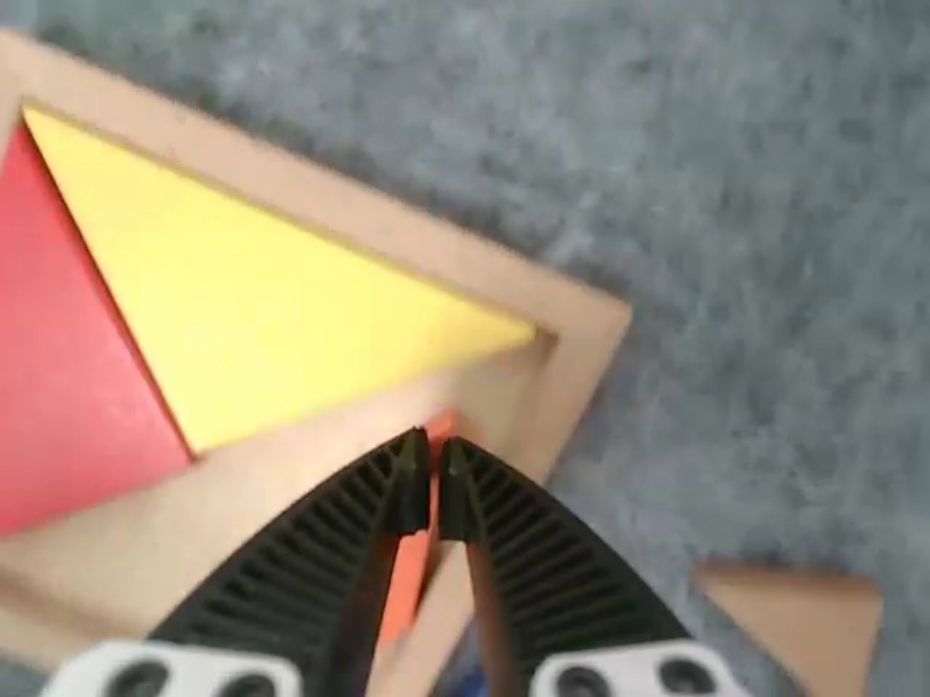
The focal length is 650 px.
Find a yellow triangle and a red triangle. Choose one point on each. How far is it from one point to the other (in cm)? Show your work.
Yellow triangle: pixel (266, 325), depth: about 11.9 cm
Red triangle: pixel (89, 431), depth: about 12.3 cm
Gap in the image plane: about 4.0 cm
Depth gap = 12.3 - 11.9 = 0.4 cm
Straight-line distance = sqrt(gap in the image plane^2 + depth gap^2) = sqrt(4.0^2 + 0.4^2) = 4.0 cm
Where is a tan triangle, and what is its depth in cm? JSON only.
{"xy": [815, 620], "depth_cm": 13.1}
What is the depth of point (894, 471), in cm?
13.3
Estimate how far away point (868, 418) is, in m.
0.131
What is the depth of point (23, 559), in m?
0.140
